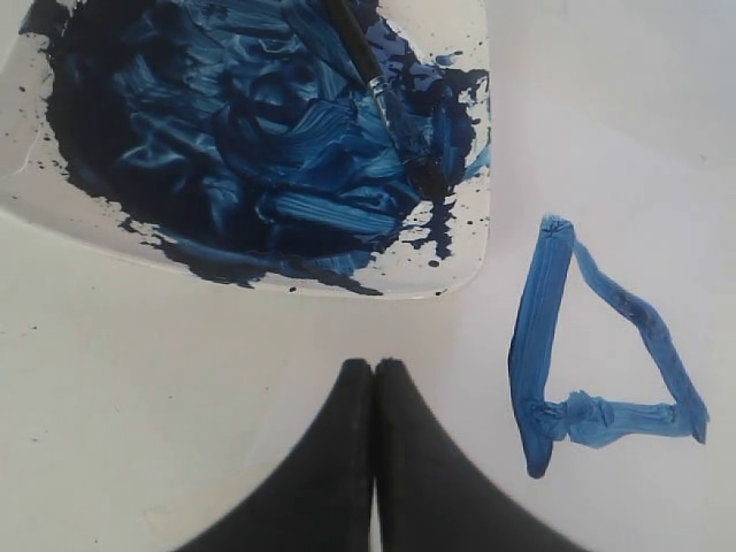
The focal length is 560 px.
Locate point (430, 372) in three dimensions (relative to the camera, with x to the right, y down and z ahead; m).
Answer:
(0.030, 0.058, 0.272)

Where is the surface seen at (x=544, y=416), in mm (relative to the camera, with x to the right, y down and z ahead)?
(86, 81, 276)

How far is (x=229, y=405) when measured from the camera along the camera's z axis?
24.2 centimetres

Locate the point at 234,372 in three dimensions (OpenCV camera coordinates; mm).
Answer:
(-58, 53, 249)

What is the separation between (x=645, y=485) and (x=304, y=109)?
0.843ft

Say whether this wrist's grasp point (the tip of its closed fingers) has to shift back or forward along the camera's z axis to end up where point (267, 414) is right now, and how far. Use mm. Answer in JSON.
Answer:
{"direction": "forward", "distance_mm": 124}

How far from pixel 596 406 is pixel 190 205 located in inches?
8.78

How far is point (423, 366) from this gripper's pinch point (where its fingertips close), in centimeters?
15.6

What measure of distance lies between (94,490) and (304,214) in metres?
0.147

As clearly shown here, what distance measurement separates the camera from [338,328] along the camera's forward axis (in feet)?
0.885

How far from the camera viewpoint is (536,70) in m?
0.388

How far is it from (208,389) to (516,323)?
0.514ft

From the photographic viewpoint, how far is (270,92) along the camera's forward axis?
31.3 centimetres

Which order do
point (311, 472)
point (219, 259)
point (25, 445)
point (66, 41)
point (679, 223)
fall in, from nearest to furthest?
point (311, 472) < point (25, 445) < point (219, 259) < point (66, 41) < point (679, 223)

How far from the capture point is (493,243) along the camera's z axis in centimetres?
31.4

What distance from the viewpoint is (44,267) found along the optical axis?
0.248m

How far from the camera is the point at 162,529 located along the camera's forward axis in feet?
0.709

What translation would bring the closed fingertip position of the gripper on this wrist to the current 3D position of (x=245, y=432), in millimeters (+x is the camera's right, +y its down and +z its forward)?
(-53, 45, 119)

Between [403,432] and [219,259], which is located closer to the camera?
[403,432]

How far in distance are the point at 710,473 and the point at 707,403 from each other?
0.036 metres

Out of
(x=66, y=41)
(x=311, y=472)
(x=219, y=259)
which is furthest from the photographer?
(x=66, y=41)

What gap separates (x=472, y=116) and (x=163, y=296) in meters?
0.196

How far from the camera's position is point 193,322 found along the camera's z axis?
25.3 cm

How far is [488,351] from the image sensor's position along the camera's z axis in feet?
0.932

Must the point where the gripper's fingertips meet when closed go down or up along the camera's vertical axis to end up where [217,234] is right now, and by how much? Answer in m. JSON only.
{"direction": "up", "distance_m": 0.040}

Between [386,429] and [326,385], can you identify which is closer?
[386,429]

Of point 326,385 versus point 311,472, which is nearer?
point 311,472
